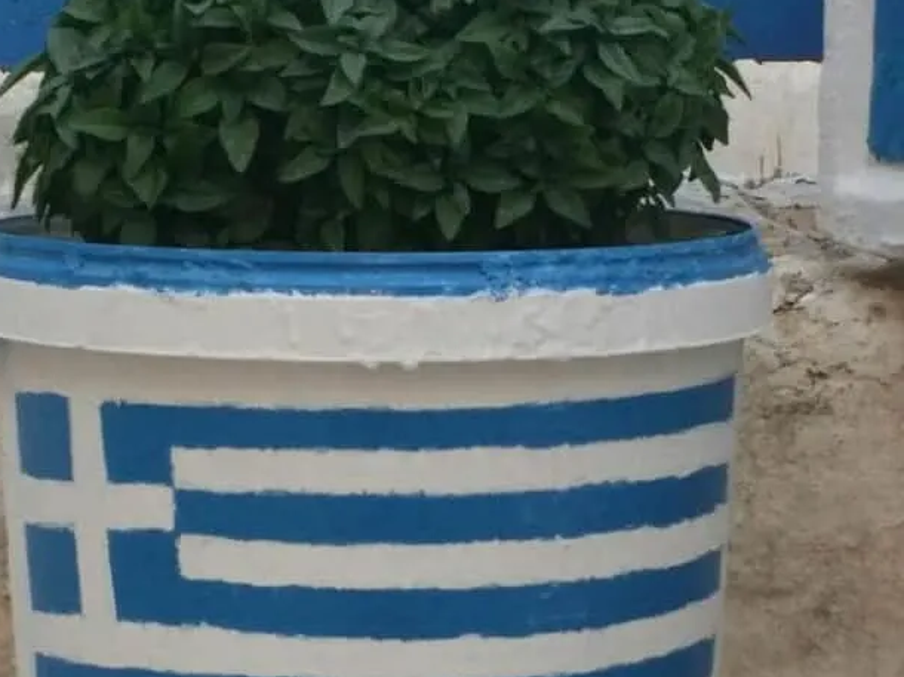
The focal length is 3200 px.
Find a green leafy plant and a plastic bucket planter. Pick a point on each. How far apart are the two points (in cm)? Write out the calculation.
Green leafy plant: at (375, 54), depth ≈ 131.7 cm
Plastic bucket planter: at (368, 630), depth ≈ 131.0 cm
Offset across the image ≈ 23.6 cm
Depth offset = 131.7 - 131.0 = 0.7 cm
Total distance = √(offset across the image² + depth offset²) = √(23.6² + 0.7²) = 23.6 cm
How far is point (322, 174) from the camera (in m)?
1.337
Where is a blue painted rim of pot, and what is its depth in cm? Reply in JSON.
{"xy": [369, 268], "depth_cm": 128.8}
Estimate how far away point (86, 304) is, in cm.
132.1
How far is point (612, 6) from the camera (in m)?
1.353
